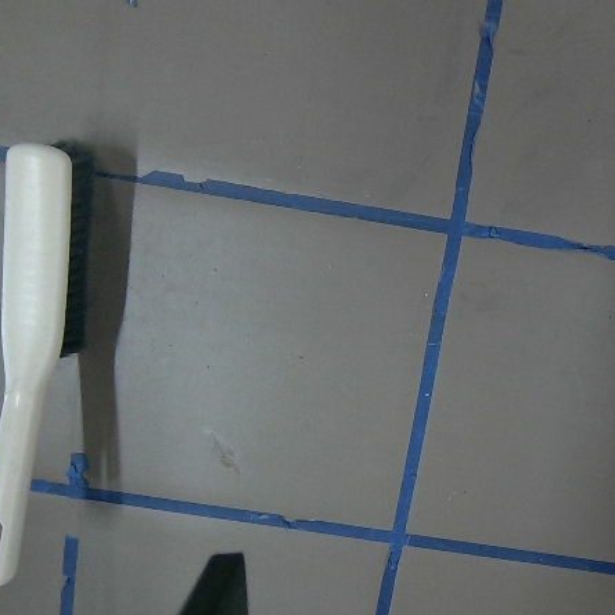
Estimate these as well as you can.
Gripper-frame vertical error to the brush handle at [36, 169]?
130 millimetres up.
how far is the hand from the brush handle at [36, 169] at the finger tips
About 359 millimetres.
